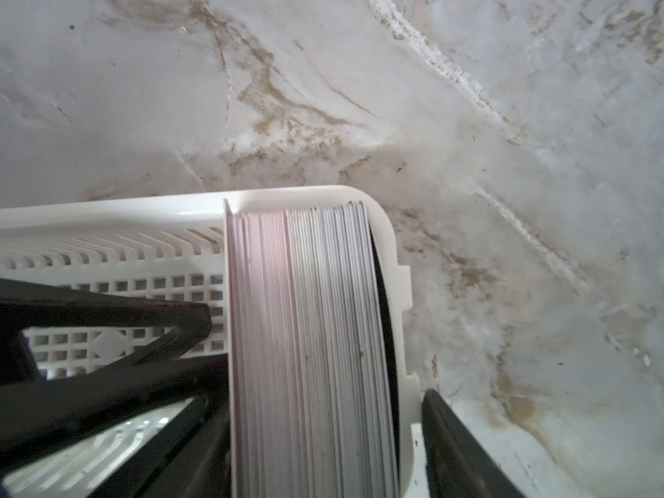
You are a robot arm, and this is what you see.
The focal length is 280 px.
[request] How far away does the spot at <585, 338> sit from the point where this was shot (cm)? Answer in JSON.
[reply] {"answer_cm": 13.1}
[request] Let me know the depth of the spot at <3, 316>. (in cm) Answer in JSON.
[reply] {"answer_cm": 8.5}
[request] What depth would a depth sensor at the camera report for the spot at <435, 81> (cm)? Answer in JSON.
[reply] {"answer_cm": 14.8}
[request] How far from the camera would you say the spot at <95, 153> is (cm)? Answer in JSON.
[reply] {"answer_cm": 15.1}
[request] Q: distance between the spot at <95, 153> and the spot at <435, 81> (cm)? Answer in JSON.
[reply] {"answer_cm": 18.6}
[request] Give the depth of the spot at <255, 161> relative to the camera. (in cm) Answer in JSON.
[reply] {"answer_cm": 14.7}
